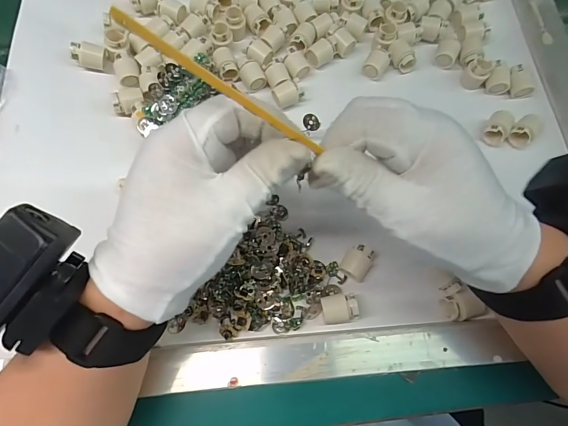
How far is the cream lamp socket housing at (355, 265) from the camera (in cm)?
27.0
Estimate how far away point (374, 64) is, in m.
0.327
